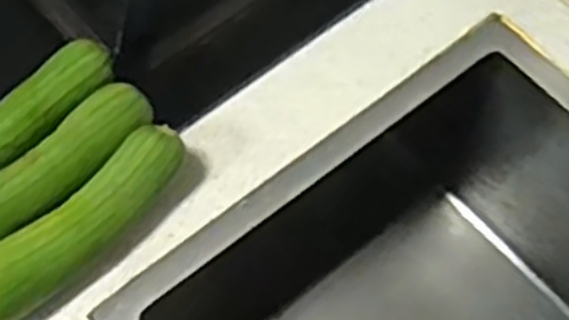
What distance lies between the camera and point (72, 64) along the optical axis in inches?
27.15

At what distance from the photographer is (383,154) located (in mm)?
774

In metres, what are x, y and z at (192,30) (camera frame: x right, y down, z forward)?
(-0.077, -0.107, 0.758)

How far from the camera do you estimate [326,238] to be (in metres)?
0.827

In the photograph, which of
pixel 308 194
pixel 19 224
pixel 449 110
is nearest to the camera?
pixel 19 224

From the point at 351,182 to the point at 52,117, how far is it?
25.1 cm

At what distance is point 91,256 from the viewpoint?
26.04 inches

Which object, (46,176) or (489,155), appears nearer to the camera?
(46,176)

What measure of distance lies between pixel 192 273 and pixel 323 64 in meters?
0.215

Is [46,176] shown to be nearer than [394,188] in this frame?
Yes

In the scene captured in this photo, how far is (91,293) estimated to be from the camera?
65.8 centimetres

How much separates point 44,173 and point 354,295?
37.5 cm

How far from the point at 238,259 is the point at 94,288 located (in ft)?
0.385

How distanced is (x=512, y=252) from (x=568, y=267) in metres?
0.054

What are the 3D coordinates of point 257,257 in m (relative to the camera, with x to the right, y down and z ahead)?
(-0.022, 0.079, 0.733)

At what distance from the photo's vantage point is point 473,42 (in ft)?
2.583

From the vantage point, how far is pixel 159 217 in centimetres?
68.9

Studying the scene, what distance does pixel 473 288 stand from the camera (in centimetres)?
90.3

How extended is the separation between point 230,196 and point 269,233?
0.141 ft

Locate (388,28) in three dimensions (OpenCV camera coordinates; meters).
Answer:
(0.086, -0.109, 0.789)

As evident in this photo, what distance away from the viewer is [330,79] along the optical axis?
766mm

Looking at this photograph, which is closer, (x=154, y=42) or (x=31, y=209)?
(x=31, y=209)

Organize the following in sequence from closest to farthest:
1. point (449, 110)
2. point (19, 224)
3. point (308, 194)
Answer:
point (19, 224), point (308, 194), point (449, 110)
